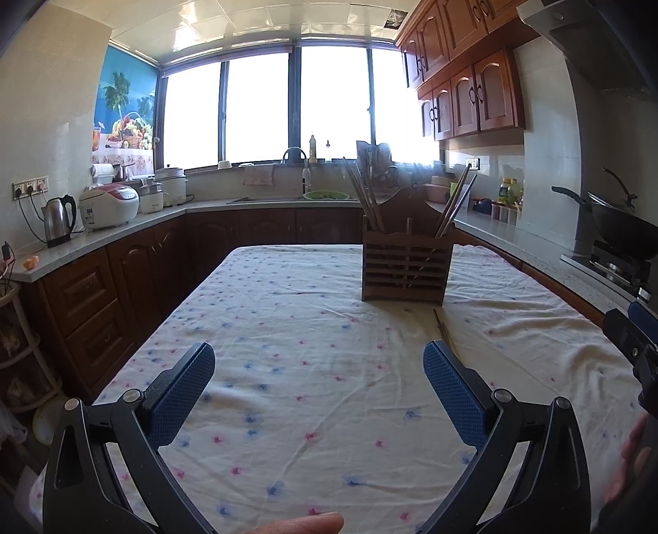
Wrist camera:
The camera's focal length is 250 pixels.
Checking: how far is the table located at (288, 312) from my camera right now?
Looks like 0.372 meters.
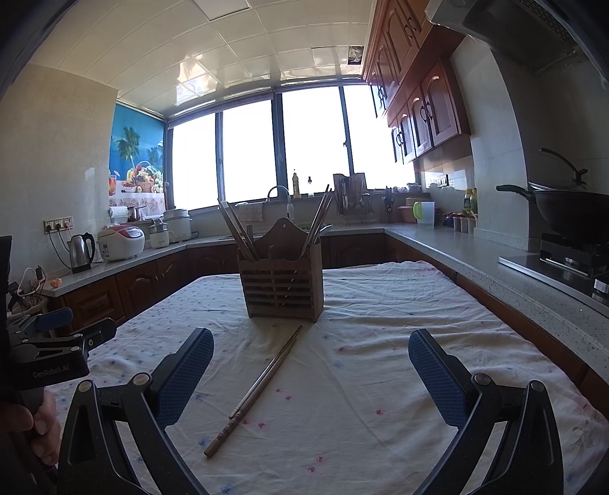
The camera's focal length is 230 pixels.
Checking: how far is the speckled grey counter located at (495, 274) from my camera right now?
Looks like 0.350 meters.
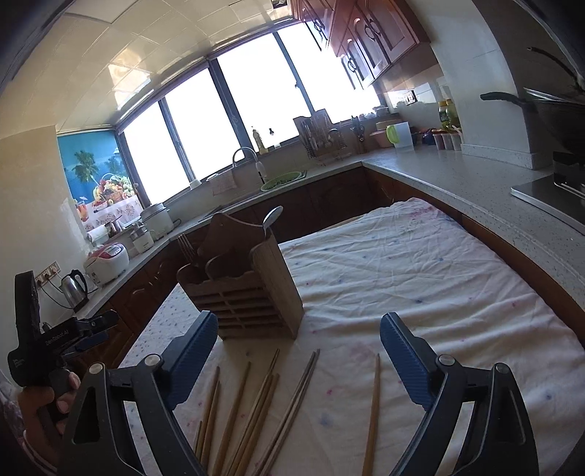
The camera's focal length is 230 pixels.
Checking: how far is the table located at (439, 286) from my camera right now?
Looks like 0.249 meters.
